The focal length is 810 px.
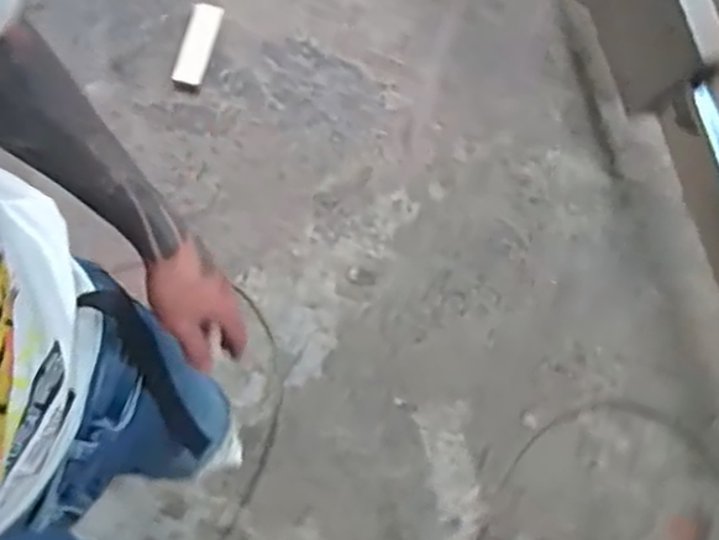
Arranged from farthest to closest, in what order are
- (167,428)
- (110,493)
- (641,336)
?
1. (641,336)
2. (110,493)
3. (167,428)

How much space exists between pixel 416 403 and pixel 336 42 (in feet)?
2.477

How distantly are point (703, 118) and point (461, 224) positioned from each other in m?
0.483

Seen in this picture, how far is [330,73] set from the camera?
164.0cm

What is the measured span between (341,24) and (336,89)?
0.496 ft

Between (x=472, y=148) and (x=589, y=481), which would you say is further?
(x=472, y=148)

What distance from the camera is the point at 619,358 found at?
1.496m

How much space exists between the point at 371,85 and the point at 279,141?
231 millimetres

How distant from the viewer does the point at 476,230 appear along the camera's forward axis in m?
1.606

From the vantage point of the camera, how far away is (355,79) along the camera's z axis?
163.9cm

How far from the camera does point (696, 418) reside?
4.636 feet

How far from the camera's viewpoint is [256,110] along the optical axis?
1.567m

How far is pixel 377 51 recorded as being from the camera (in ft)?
5.502

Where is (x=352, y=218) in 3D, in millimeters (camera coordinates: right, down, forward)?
(-13, -100, 1551)

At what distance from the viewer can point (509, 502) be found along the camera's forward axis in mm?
1421

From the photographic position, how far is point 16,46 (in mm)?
488

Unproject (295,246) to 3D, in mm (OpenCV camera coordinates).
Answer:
(-121, -45, 1534)

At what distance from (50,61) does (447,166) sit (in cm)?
116.8

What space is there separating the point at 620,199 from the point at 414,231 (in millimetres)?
410

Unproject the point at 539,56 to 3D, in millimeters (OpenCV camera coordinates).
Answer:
(388, -461, 1743)

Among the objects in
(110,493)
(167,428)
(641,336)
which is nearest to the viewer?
(167,428)

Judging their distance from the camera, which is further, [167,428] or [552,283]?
[552,283]

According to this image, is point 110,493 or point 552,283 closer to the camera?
point 110,493
